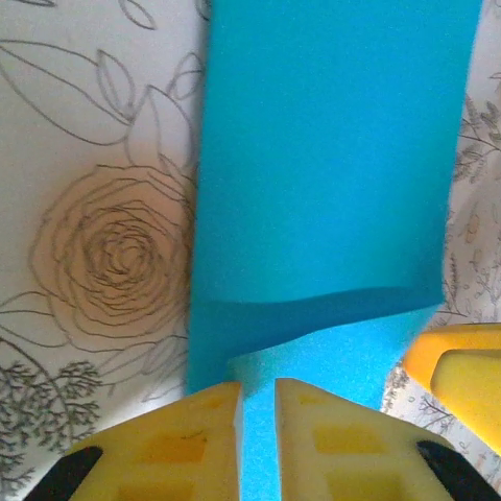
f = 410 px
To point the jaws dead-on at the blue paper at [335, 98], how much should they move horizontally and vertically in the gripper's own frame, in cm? Move 2.1 cm right and 6.1 cm up.
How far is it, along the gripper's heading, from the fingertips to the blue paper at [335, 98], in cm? 4.7 cm in the pointing direction.
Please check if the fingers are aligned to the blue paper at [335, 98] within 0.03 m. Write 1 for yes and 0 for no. 0
